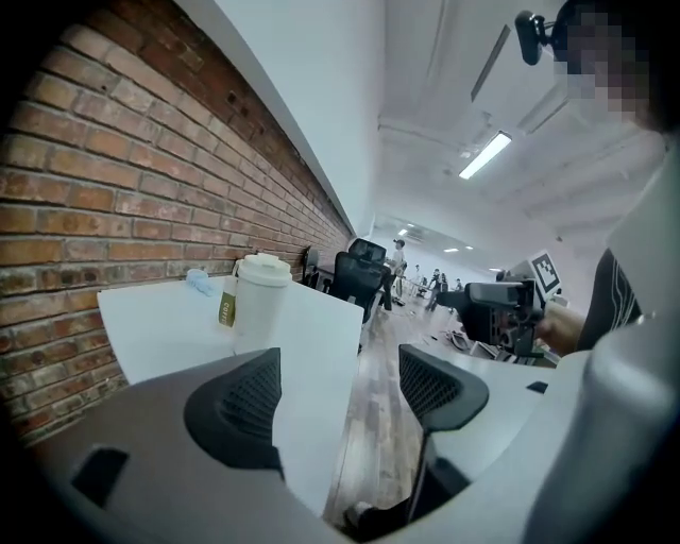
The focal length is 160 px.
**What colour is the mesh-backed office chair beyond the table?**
Black

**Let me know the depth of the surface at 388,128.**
The camera is 1.7 m from the surface at 388,128.

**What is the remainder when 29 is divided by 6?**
The remainder is 5.

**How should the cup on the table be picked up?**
Grip it gently around its sides and keep it upright so that it doesn't get crushed or spill.

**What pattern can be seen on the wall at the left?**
It has rows of bricks with lines of mortar between them.

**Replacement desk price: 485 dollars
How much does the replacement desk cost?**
485 dollars

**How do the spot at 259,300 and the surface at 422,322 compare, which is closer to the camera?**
I'd say the spot at 259,300.

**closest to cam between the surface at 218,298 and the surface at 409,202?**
Should be the surface at 218,298.

